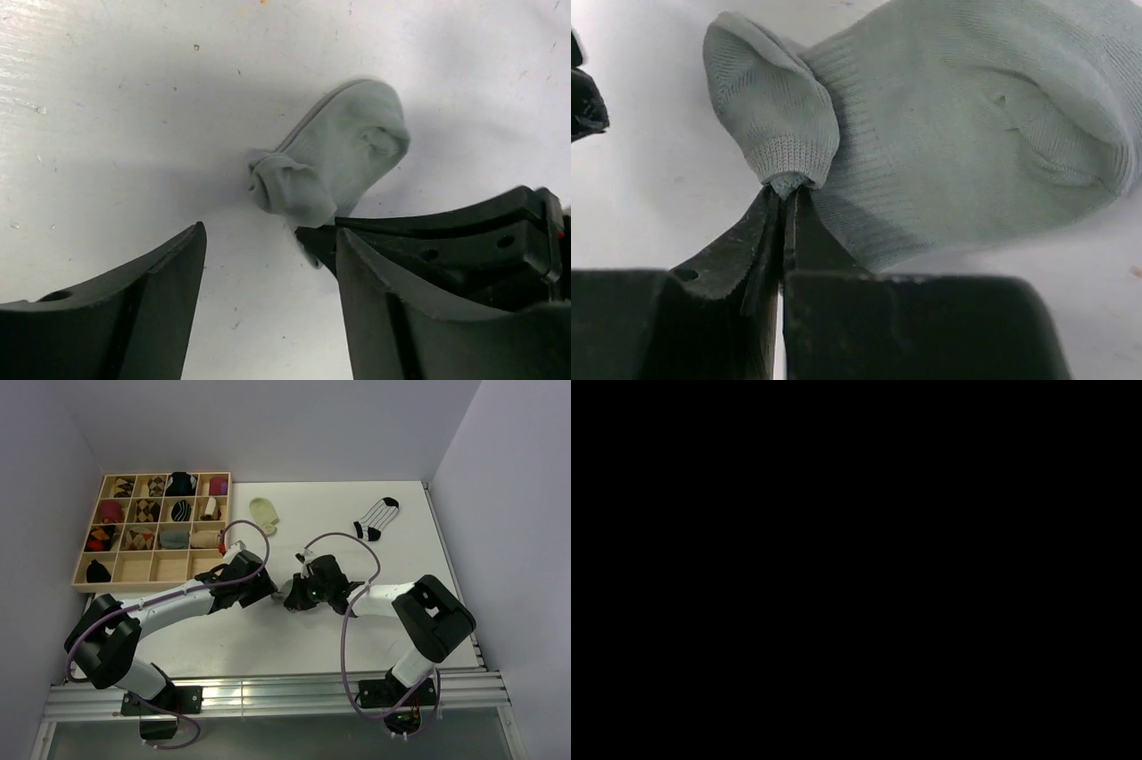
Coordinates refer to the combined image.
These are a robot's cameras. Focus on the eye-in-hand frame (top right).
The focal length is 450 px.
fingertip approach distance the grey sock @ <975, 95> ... 1 centimetre.
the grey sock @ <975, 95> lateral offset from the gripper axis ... 6 centimetres to the right.
